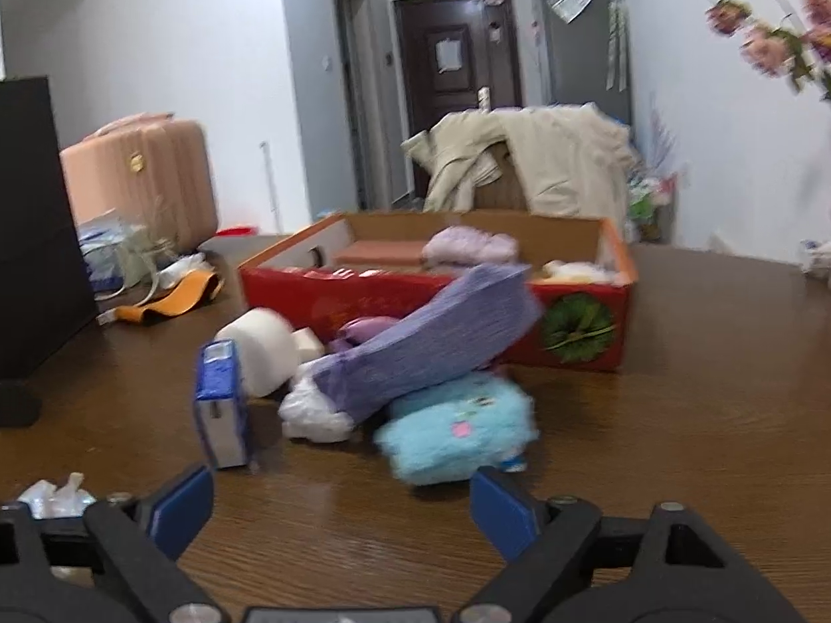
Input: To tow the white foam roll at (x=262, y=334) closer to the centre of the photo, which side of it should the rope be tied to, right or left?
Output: right
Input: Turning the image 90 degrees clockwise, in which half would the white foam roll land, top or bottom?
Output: top
